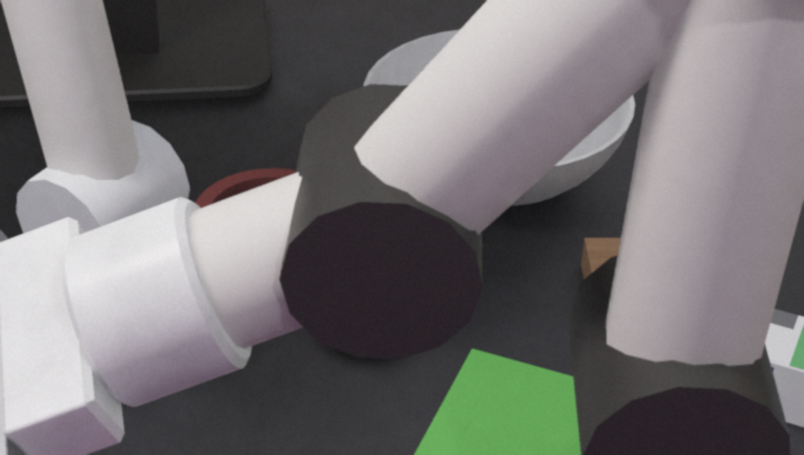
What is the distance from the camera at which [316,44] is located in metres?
1.10

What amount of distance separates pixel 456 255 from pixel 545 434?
0.888 feet

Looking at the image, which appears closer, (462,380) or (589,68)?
(589,68)

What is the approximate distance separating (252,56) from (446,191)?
0.59 m

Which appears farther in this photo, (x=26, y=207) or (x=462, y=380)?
(x=462, y=380)

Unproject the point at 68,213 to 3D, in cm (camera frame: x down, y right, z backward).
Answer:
(-0.7, -16.7, -71.6)

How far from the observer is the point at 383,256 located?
518mm

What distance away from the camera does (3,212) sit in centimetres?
91.8

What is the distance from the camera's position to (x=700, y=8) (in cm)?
42.9

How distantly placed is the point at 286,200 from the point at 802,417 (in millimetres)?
367

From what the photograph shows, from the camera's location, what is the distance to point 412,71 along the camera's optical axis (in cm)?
99.1

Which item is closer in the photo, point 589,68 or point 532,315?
point 589,68

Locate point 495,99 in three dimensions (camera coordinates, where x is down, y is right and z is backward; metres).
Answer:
(-0.042, 0.031, -0.473)

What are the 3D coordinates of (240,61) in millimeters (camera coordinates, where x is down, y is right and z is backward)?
(-123, -120, -1060)

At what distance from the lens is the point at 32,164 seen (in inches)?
37.90

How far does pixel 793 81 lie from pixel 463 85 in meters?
0.11

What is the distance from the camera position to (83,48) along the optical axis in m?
0.68

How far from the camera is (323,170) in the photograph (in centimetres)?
53.2

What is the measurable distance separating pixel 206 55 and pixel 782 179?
67.4cm

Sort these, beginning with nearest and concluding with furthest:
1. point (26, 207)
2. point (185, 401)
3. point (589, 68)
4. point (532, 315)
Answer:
point (589, 68) < point (26, 207) < point (185, 401) < point (532, 315)

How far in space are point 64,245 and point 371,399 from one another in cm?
25.6

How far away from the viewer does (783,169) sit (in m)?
0.45

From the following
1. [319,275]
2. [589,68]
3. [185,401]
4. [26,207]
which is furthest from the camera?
[185,401]
